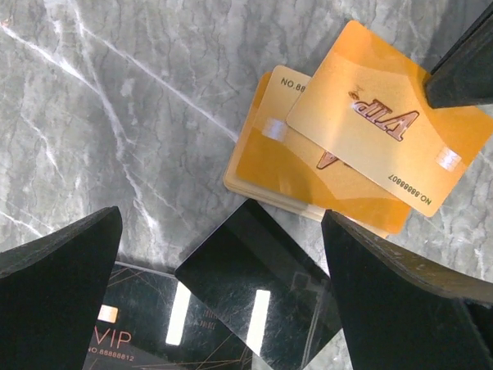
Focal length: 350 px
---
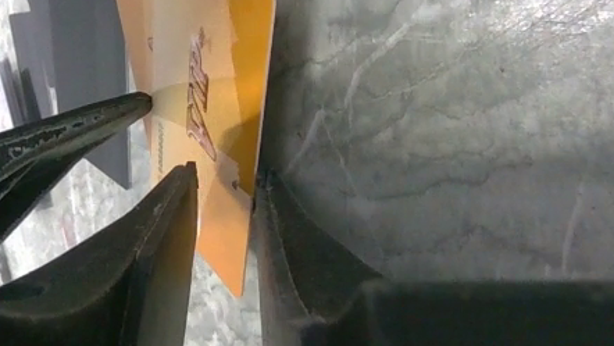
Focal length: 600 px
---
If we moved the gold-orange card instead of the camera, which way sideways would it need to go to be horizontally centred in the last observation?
right
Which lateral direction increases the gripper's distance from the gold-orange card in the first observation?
left
